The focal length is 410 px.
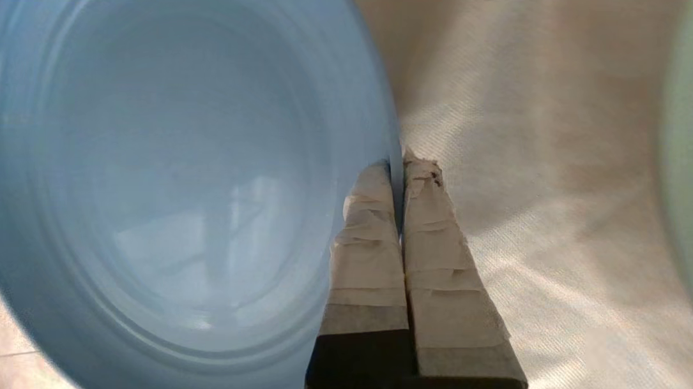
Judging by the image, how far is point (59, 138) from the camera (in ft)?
0.621

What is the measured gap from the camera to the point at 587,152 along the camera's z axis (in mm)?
109

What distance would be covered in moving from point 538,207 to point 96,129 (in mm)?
185

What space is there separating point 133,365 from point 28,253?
0.228ft

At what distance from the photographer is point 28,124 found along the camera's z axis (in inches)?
7.26

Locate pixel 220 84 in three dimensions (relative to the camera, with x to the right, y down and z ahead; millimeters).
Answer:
(-50, -44, 168)

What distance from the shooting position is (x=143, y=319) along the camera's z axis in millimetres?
191

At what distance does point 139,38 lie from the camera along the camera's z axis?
0.564 ft

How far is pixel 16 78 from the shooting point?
6.94 inches

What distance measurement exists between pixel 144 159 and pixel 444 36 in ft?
0.461

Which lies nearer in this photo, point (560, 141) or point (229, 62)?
point (560, 141)

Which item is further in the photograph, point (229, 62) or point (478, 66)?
point (229, 62)

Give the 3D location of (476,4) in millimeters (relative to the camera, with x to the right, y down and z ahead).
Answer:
(38, -55, 117)

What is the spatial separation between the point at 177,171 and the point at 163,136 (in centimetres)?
1.6

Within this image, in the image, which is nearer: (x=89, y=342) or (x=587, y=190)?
(x=587, y=190)

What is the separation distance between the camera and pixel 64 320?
18.6 cm

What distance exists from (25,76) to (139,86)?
4.6 centimetres

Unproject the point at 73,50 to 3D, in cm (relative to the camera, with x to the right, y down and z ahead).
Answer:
(-11.5, -6.1, 17.6)

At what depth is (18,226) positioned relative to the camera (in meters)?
0.188

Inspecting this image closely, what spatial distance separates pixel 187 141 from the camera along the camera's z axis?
18.0 cm

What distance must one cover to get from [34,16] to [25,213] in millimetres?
84
